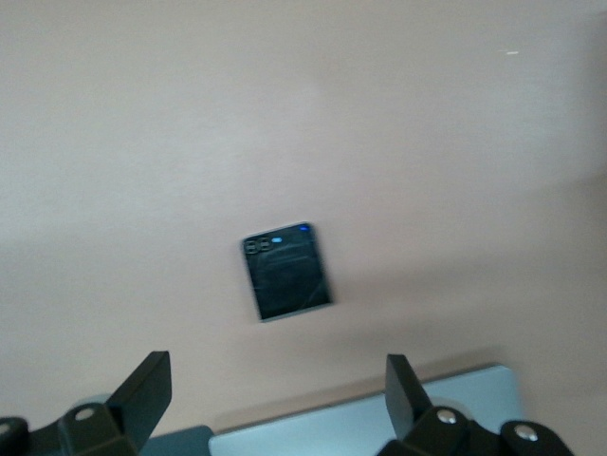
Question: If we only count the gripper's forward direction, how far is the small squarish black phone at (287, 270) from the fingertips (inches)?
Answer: 7.6 in.

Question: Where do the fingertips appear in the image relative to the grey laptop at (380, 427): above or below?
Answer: In the image, the fingertips are above the grey laptop at (380, 427).

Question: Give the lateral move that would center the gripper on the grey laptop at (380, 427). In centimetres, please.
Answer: 8.5 cm right, more or less.

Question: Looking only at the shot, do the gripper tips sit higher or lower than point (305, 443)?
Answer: The gripper tips are higher in the shot.

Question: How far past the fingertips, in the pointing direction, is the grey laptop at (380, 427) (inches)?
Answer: 6.8 in forward.

